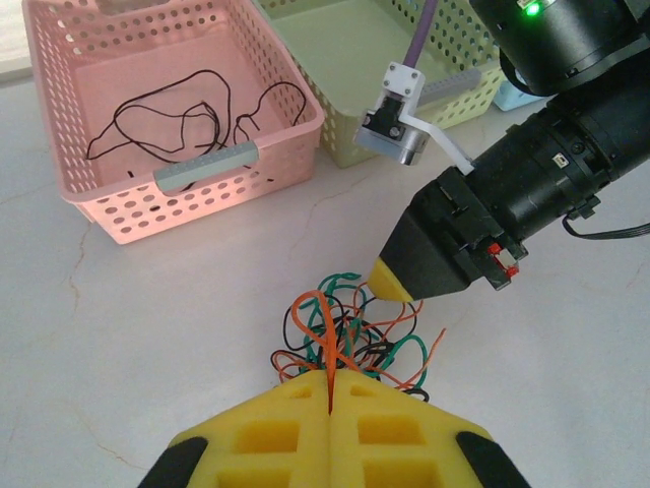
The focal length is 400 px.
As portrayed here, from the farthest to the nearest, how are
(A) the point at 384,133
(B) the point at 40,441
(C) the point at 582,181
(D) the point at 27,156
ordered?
(D) the point at 27,156 > (B) the point at 40,441 > (A) the point at 384,133 > (C) the point at 582,181

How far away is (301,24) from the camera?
0.524m

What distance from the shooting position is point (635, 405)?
30.1 cm

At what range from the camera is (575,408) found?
0.980ft

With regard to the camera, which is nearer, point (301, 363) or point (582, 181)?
point (582, 181)

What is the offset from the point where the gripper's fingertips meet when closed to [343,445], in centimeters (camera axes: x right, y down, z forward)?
(0.1, -0.4, -3.2)

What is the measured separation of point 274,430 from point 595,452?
315 mm

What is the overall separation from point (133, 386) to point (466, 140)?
1.291 feet

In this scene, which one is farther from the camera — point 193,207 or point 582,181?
point 193,207

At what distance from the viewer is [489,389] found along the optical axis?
0.996 ft

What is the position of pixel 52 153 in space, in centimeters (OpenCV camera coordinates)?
(-20.6, -6.8, 29.8)

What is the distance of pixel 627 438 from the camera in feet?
0.949

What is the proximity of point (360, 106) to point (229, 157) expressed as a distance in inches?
8.17

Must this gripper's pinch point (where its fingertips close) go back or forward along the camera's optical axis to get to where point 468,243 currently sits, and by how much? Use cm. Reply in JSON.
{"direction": "forward", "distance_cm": 11.9}

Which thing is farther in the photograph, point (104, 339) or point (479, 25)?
point (479, 25)

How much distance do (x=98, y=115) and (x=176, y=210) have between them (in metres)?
0.183

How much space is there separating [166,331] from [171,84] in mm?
289

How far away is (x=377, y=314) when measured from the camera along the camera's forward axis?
0.330 meters

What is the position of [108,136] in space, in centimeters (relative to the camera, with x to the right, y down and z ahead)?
(-22.7, -11.1, 41.3)

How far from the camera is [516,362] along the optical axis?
0.315 m

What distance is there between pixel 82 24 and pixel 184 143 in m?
0.186

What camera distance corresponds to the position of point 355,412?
7.1cm

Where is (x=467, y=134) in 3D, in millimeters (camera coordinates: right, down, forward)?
(156, -119, 437)

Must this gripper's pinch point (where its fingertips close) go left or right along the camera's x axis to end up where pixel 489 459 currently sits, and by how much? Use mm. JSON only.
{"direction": "right", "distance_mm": 22}

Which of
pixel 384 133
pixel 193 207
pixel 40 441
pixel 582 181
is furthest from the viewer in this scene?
pixel 193 207

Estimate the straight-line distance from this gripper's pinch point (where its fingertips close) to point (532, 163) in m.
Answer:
0.164

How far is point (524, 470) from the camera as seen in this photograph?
277 millimetres
